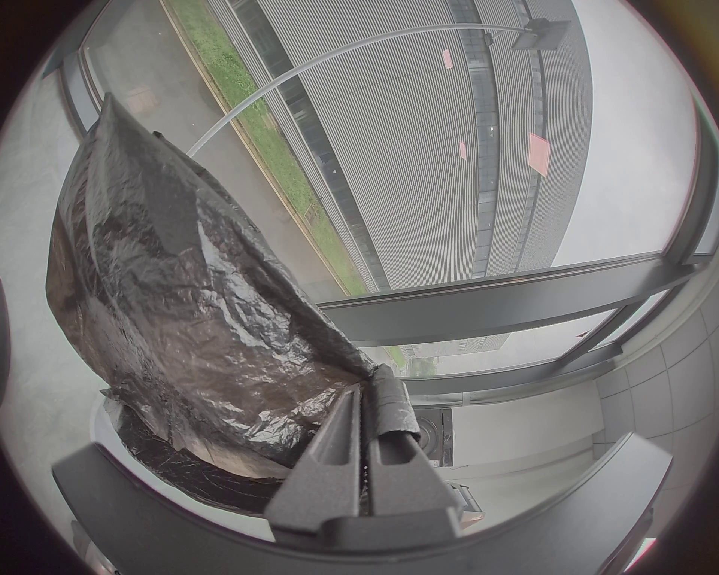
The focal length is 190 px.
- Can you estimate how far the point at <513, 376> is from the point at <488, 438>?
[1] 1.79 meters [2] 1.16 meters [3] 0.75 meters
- [3] 0.75 meters
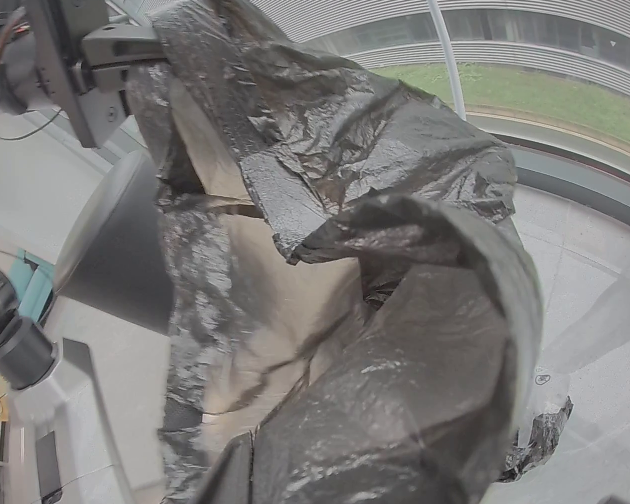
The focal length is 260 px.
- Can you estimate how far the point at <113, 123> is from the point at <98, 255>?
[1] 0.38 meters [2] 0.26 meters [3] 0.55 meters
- [2] 0.26 meters
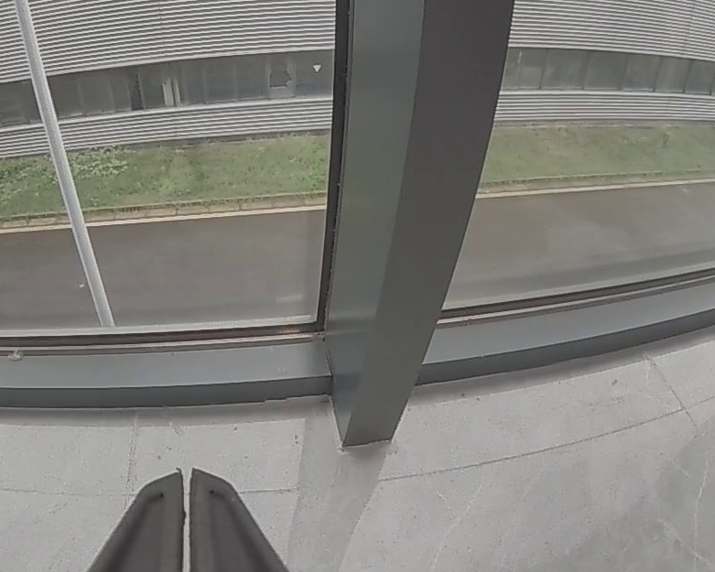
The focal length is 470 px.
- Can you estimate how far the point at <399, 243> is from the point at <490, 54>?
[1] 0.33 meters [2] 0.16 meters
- [2] 0.16 meters
